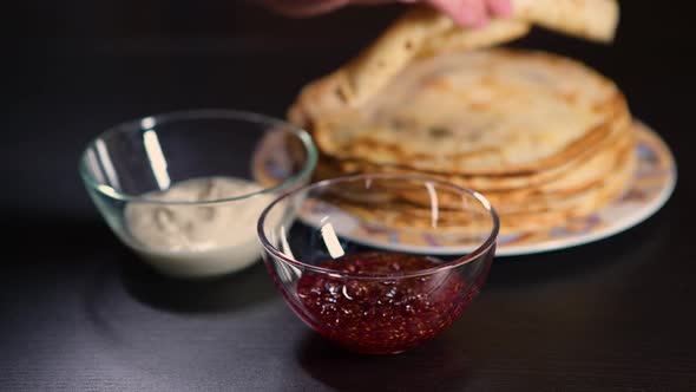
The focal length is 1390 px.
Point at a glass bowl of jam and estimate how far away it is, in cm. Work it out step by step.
Location: (369, 273)
Opposite edges: (266, 259), (492, 256)
Apparent size = sqrt((492 - 266)**2 + (259 - 256)**2) = 226 px
True size ~ 11.7 cm
Depth = focal length * true size / apparent size = 1390 * 11.7 / 226 = 72.0 cm
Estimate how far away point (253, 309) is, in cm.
74.8
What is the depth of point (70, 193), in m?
0.878
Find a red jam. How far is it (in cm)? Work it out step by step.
Location: (382, 302)
Opposite edges: (302, 305), (477, 293)
Apparent size = sqrt((477 - 302)**2 + (305 - 293)**2) = 175 px
True size ~ 8.5 cm
Depth = focal length * true size / apparent size = 1390 * 8.5 / 175 = 67.5 cm
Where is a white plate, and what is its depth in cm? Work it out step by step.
Location: (559, 236)
Opposite edges: (308, 222), (672, 187)
Apparent size = sqrt((672 - 308)**2 + (222 - 187)**2) = 366 px
True size ~ 20.7 cm
Depth = focal length * true size / apparent size = 1390 * 20.7 / 366 = 78.6 cm
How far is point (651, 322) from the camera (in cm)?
72.2
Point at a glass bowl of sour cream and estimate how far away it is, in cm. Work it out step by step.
Location: (195, 185)
Opposite edges: (93, 200), (315, 164)
Apparent size = sqrt((315 - 93)**2 + (200 - 164)**2) = 225 px
True size ~ 13.2 cm
Depth = focal length * true size / apparent size = 1390 * 13.2 / 225 = 81.5 cm
